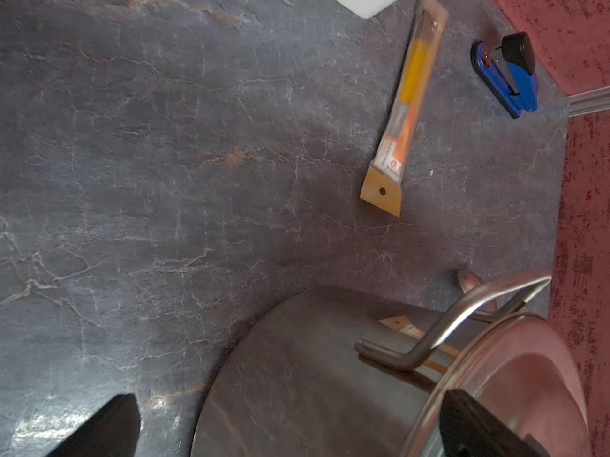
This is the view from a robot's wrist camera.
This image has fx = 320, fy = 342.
From where this photo was taken, how far away is the soup pot located at [305, 411]? (Unit: millimetres) Digits only.
Answer:
178
sideways + vertical offset from gripper axis to the soup pot located at [305, 411]
(Unit: millimetres) Digits only. Count right and up as positive.
Answer:
9, -78
